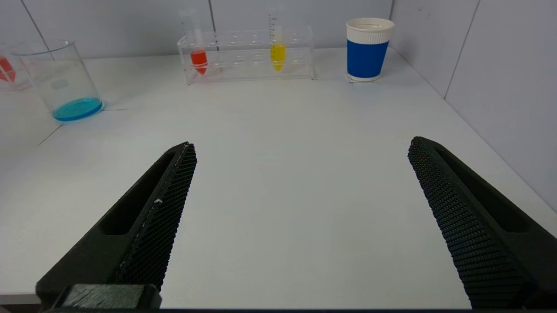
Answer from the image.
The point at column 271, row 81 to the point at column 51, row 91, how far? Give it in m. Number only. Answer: 0.338
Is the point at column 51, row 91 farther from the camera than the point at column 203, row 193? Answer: yep
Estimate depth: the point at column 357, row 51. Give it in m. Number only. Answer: 0.472
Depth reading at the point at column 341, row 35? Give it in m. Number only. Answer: 0.655
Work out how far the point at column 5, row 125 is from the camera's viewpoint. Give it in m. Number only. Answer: 0.436
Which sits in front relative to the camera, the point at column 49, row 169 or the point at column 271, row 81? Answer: point at column 49, row 169
